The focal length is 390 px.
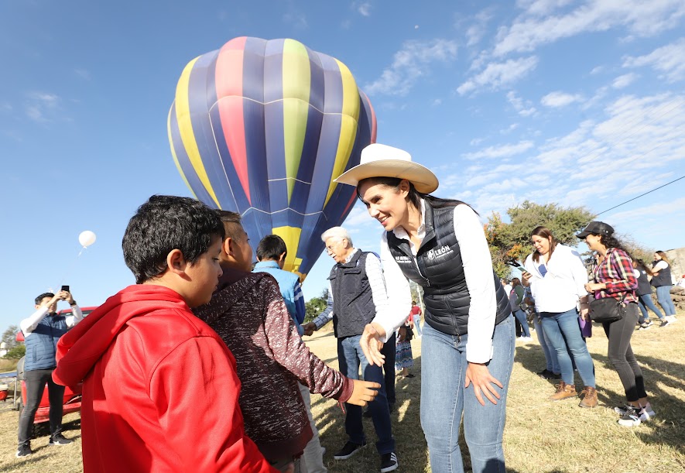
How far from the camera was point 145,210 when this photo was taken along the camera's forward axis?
1.31m

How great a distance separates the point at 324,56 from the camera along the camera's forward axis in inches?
618

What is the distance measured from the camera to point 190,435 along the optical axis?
0.94m

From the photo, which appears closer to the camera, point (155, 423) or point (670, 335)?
point (155, 423)

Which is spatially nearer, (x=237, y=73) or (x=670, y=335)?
(x=670, y=335)

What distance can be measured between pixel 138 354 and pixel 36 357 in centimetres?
555

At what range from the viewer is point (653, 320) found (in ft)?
36.3

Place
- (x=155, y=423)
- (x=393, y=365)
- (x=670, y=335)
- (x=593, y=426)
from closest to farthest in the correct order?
(x=155, y=423)
(x=593, y=426)
(x=393, y=365)
(x=670, y=335)

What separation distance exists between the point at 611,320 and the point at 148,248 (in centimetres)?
433

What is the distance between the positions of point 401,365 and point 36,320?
219 inches

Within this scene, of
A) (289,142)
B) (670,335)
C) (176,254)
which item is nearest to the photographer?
(176,254)

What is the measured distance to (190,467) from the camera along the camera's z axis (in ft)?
3.13

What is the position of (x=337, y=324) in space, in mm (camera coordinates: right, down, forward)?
(-48, 921, 4098)

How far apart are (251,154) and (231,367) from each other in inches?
504

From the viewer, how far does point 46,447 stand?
17.2ft

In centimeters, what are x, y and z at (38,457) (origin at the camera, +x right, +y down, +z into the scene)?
(-371, 270, 479)

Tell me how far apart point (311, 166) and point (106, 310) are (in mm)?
13085

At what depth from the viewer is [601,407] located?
14.1 ft

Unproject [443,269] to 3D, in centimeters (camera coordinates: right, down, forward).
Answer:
(55, 18, 213)

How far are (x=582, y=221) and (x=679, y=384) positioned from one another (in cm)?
2900

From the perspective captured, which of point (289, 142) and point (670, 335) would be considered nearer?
point (670, 335)

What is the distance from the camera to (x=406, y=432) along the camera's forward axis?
4.23 meters

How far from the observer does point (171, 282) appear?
1271 mm
